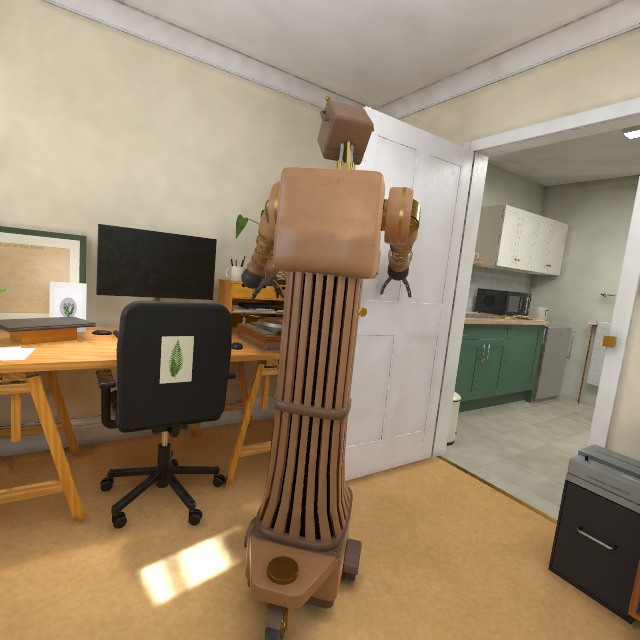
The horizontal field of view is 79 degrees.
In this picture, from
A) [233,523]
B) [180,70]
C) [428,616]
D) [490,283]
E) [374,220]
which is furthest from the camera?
[490,283]

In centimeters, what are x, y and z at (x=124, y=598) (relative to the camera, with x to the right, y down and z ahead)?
(-67.8, 96.6, 133.3)

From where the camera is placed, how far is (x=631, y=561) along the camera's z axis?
1432 mm

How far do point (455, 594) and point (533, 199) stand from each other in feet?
14.790

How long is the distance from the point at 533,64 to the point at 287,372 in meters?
2.176

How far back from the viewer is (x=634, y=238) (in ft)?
5.598

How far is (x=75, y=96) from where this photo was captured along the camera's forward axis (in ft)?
6.812

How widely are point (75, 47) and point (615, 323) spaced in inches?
119.95

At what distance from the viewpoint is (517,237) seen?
3.966 metres

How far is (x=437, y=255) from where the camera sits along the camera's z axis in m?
2.349

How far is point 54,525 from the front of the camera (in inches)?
64.85

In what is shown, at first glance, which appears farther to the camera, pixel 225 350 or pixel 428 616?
pixel 225 350

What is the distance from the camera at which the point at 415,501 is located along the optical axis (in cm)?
209.5

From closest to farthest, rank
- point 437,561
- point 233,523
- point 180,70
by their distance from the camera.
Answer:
point 437,561 < point 233,523 < point 180,70

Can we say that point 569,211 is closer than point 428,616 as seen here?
No

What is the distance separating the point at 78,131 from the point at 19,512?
1.931 m

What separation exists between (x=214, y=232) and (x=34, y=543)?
6.157 feet

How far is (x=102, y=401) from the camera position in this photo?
1.659 metres

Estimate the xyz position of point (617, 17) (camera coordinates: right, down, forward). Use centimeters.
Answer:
(136.0, -138.3, 175.6)

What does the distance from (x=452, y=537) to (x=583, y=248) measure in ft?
12.953

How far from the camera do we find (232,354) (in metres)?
1.919

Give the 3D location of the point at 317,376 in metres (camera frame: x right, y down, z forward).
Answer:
(-0.008, 0.184, 1.249)

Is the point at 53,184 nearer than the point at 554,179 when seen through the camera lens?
Yes
